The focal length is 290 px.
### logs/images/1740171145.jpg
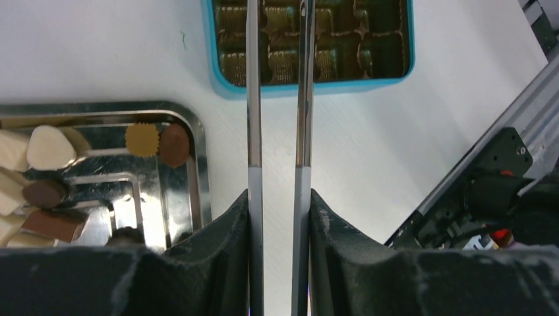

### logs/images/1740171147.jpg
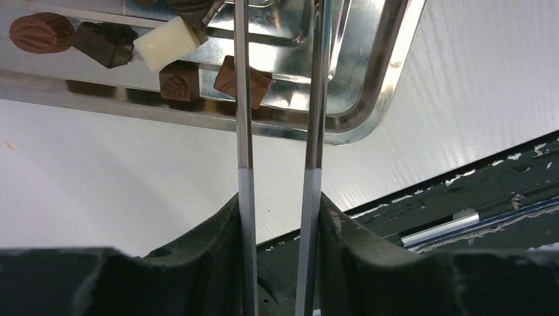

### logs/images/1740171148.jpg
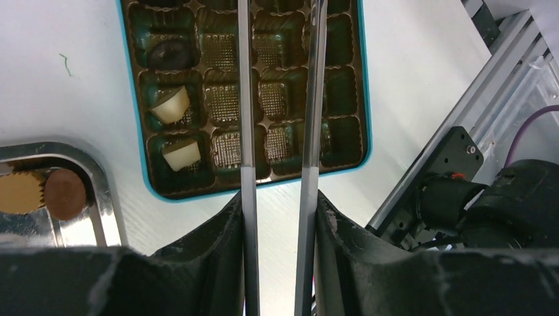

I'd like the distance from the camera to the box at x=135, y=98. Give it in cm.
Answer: 17.9
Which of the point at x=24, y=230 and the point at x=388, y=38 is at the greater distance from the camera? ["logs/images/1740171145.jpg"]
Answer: point at x=388, y=38
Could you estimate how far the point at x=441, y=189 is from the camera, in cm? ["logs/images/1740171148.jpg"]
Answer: 31.2
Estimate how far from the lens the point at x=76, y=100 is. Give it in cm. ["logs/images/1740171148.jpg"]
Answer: 21.5
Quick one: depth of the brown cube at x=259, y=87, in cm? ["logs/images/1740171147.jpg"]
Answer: 18.7
